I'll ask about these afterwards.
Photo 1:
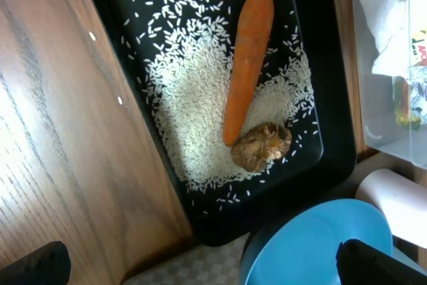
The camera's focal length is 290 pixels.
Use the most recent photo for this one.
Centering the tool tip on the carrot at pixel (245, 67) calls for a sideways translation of four centimetres to the right.
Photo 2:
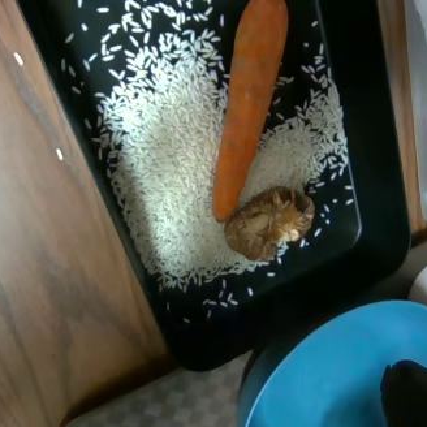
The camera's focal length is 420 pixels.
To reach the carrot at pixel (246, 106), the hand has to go right.
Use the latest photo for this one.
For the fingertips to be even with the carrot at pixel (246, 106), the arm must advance eighteen centimetres.
